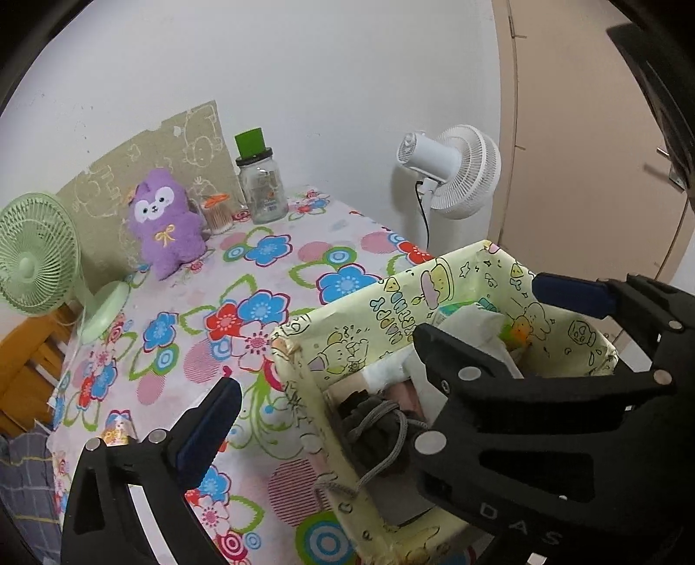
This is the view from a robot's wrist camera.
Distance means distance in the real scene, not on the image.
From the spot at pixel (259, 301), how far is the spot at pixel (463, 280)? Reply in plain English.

It comes to 0.251 metres.

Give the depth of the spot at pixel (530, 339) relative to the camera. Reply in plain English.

Maybe 0.188 metres.

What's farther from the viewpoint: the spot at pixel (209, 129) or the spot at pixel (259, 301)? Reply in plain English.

I think the spot at pixel (209, 129).

